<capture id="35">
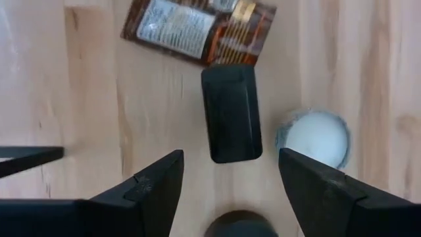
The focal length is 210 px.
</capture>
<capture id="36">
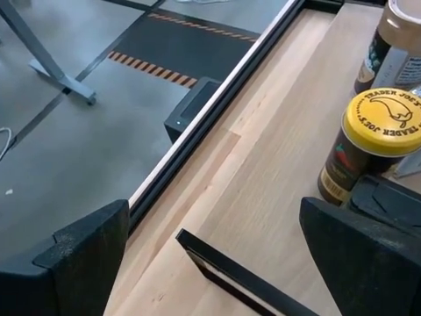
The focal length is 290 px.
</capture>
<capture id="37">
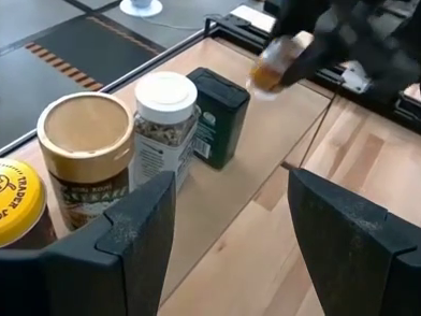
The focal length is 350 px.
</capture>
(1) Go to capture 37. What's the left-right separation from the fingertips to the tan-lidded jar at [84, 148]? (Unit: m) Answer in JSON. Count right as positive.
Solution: {"right_m": -0.079}
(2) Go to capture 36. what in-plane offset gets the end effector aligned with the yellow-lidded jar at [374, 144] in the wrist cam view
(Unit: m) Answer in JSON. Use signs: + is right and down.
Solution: {"right_m": 0.104, "down_m": -0.006}
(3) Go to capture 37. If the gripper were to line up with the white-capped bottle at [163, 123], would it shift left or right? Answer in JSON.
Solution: {"estimate": "left"}
